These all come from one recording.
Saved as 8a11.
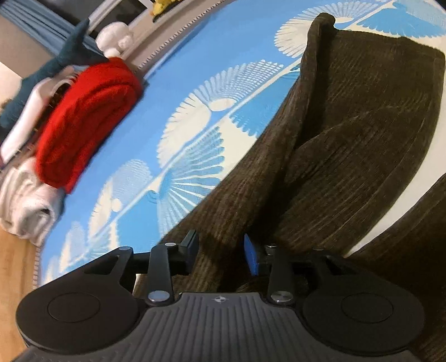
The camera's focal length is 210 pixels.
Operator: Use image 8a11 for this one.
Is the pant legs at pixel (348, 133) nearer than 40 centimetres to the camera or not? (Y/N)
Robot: Y
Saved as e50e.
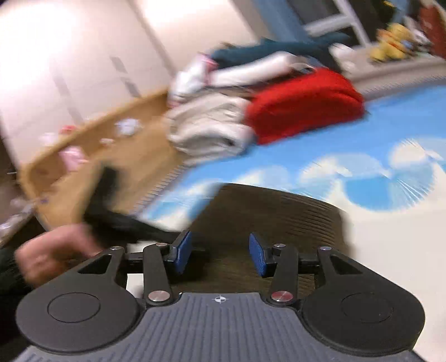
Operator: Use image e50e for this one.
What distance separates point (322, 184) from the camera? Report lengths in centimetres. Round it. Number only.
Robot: 56
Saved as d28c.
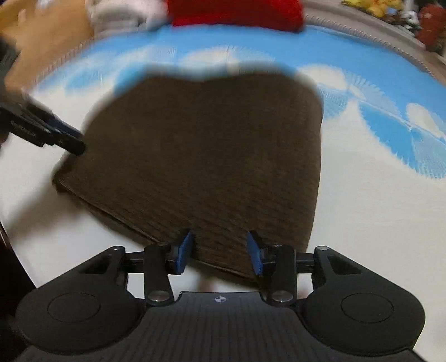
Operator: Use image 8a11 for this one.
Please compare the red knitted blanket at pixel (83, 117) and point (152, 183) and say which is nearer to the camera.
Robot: point (152, 183)
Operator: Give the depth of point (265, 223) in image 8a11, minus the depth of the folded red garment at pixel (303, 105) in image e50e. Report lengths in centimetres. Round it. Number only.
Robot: -68
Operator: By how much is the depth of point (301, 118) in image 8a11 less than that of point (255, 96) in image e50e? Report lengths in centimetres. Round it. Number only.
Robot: 88
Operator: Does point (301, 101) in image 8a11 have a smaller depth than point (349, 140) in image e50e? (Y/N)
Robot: Y
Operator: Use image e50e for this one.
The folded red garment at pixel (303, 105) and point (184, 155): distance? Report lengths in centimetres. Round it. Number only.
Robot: 91
